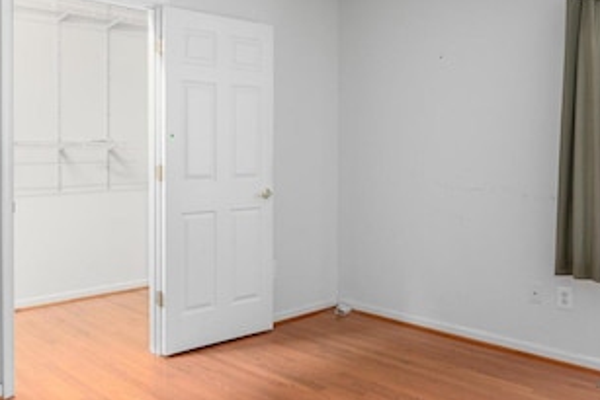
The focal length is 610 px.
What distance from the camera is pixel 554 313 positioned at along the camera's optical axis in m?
3.72

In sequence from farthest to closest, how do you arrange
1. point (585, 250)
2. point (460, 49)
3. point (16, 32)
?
point (16, 32), point (460, 49), point (585, 250)

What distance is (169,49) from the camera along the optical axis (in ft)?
12.2

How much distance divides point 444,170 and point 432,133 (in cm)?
28

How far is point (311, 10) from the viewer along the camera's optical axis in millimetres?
4640

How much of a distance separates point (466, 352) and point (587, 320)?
75cm

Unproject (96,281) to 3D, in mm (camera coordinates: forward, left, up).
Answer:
(5409, 1798, -717)

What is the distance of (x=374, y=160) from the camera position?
4661mm

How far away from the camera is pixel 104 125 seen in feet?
18.0

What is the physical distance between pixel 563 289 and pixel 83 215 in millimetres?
3881

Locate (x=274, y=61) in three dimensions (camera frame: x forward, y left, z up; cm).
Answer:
(437, 19, 101)

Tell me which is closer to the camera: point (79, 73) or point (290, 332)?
point (290, 332)

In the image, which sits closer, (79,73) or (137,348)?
(137,348)

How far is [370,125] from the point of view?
467cm

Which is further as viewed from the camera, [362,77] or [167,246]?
[362,77]

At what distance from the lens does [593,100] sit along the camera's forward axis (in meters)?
3.29

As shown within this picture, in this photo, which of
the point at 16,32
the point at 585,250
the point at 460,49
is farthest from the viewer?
the point at 16,32

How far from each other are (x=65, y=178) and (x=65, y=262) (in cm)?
72

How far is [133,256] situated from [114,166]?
2.79 ft

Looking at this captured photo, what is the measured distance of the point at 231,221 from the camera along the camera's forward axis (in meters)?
4.11

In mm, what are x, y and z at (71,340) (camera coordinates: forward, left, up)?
(4120, 1535, -937)

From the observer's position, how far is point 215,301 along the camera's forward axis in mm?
4040

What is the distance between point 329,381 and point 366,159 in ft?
6.24
